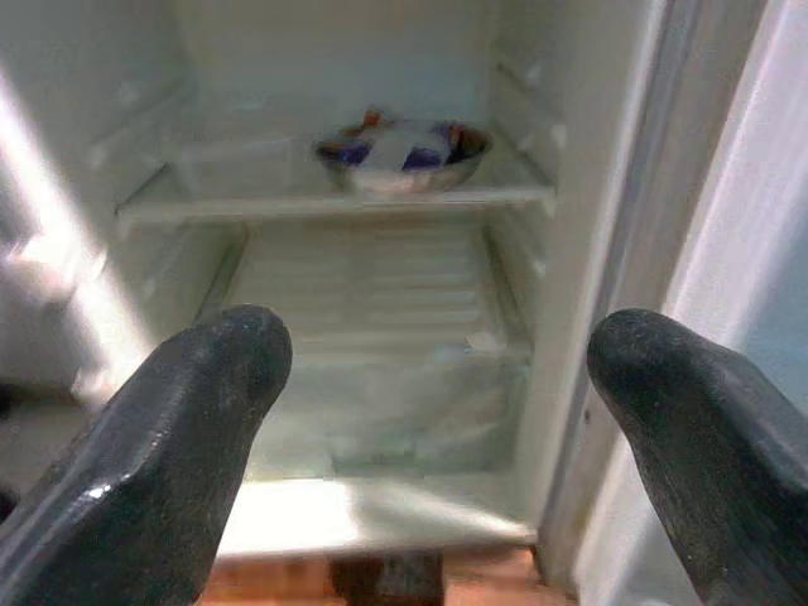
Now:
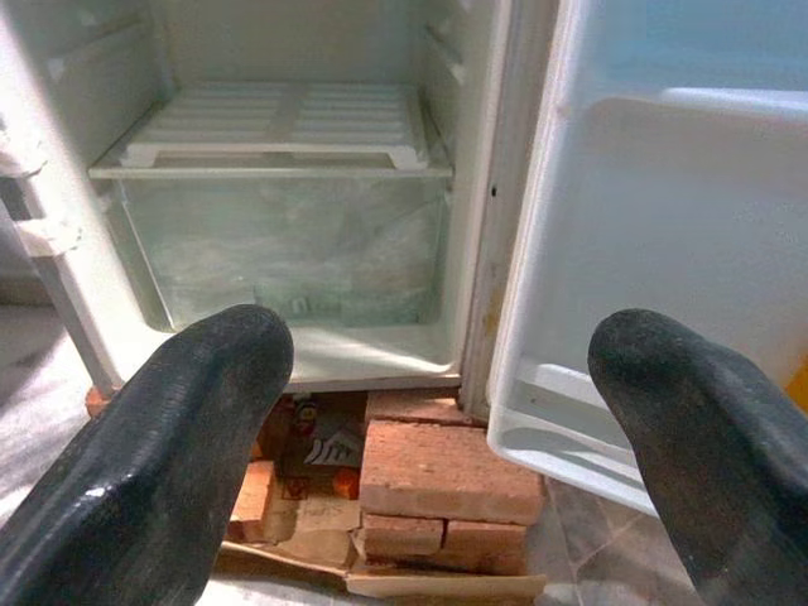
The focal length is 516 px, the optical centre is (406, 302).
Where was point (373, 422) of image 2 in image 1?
[448, 581]
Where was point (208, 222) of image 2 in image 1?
[286, 397]
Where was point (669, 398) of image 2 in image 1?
on the gripper
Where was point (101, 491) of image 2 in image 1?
on the gripper
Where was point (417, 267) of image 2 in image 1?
[489, 423]
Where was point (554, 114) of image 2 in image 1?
hidden
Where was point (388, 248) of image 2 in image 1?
[461, 410]
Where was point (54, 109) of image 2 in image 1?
[148, 323]
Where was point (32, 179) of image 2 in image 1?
hidden
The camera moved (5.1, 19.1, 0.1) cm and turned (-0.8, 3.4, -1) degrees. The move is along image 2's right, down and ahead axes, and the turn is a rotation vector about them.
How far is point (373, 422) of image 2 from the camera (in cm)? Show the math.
Same point in image 1: (448, 581)
Lens distortion: small
With the camera's turn undone = (448, 581) rotated by (0.8, -3.4, 1) degrees = (412, 571)
Shift in y = 571 - 422 = 149 px
Pixels from centre = 571 - 302 = 269 px
Depth = (focal length * move down - pixels from centre * move ahead) / shift = (516 * 19.1 - 269 * 0.1) / 149 = (9855.6 - 26.9) / 149 = 9828.7 / 149 = 66.0 cm
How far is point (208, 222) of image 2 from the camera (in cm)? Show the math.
Same point in image 1: (286, 397)
Lens distortion: small
With the camera's turn undone = (286, 397) rotated by (0.8, -3.4, 1) degrees = (252, 389)
Shift in y = 389 - 222 = 167 px
Pixels from centre = 389 - 302 = 87 px
Depth = (focal length * move down - pixels from centre * move ahead) / shift = (516 * 19.1 - 87 * 0.1) / 167 = (9855.6 - 8.7) / 167 = 9846.9 / 167 = 59.0 cm
